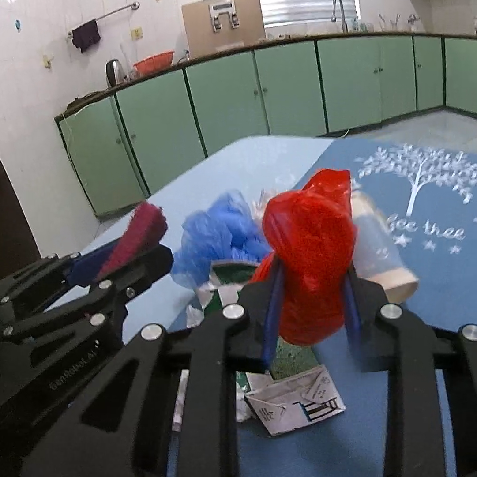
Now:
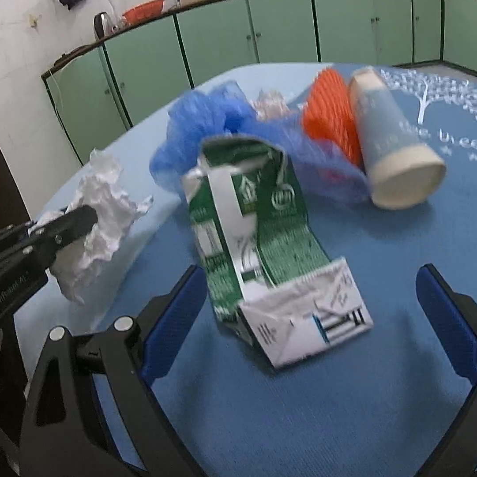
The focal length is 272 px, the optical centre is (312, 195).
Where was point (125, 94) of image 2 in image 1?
[136, 146]
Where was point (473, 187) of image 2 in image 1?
[449, 284]
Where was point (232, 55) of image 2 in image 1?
[240, 111]
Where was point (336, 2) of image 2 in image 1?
[340, 55]
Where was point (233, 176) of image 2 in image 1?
[238, 291]
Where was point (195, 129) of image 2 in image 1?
[206, 247]
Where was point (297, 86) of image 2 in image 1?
[300, 168]
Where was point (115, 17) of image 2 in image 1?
[126, 66]
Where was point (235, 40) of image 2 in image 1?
[242, 95]
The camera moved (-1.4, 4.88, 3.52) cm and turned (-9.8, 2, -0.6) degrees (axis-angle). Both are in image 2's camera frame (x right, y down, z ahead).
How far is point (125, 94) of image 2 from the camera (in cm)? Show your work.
In image 1: (136, 146)
Lens distortion: too large to triangulate
Depth by eye ≈ 118.2 cm
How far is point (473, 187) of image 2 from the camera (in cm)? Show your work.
In image 1: (449, 284)
Lens distortion: too large to triangulate
Depth by eye ≈ 18.6 cm
